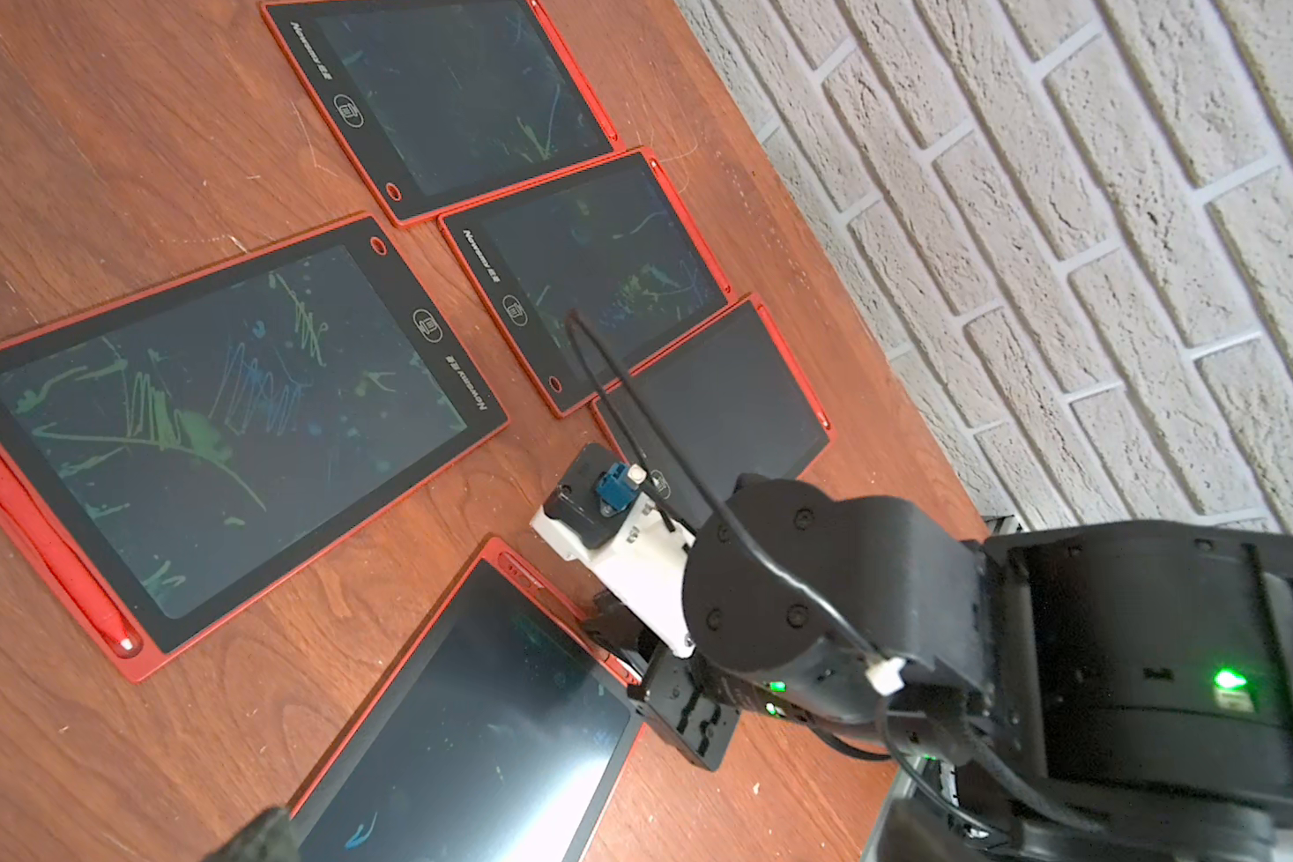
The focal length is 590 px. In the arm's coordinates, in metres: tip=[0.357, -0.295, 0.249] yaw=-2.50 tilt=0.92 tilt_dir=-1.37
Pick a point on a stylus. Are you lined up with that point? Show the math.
Stylus: at (26, 526)
Going straight down, the gripper lands at: (363, 744)
Gap right in the picture: about -0.142 m
Gap up in the picture: about 0.081 m
Picture right, in the arm's axes = (cos(yaw), sin(yaw)) = (cos(-2.50), sin(-2.50)) = (-0.801, -0.598)
Picture up, in the arm's axes = (-sin(yaw), cos(yaw)) = (0.598, -0.801)
Move = gap right * picture right + gap up * picture up = -0.142 * (-0.801, -0.598) + 0.081 * (0.598, -0.801) = (0.162, 0.020) m
Goal = tip + move = (0.357, -0.295) + (0.162, 0.020) = (0.519, -0.275) m
Length of the move = sqrt(0.162^2 + 0.020^2) = 0.163 m
Lined up (within 0.02 m)? 0.163 >= 0.02, so no
